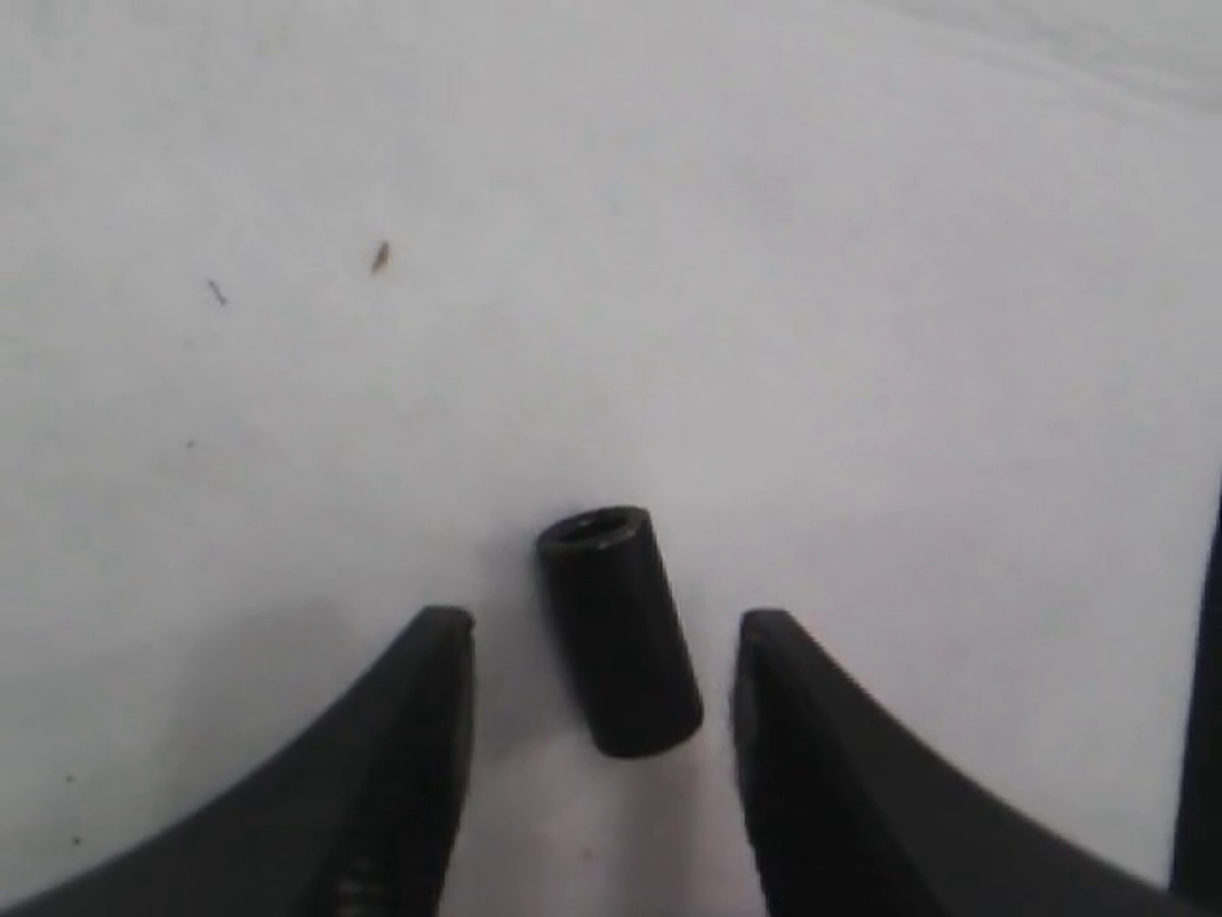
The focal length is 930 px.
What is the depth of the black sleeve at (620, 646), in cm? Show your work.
Real span ≈ 3.9 cm
Edge pixels: (581, 512), (652, 754)
Apparent span = sqrt((652 - 581)^2 + (754 - 512)^2) = 252 px
Depth = focal length * real span / apparent span = 930 * 3.9 / 252 = 14.4 cm
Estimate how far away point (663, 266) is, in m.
0.156
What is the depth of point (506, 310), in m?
0.146
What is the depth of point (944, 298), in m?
0.179
